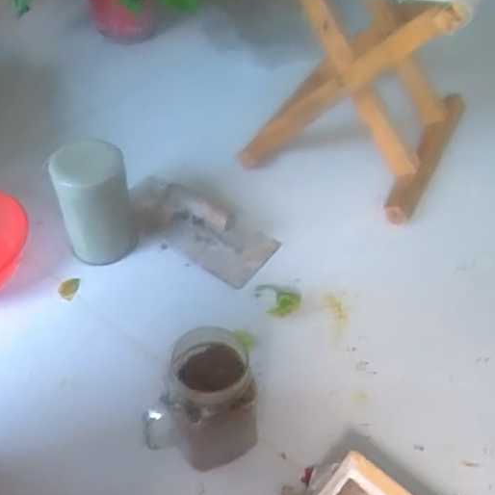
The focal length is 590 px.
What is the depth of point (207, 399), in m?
0.495
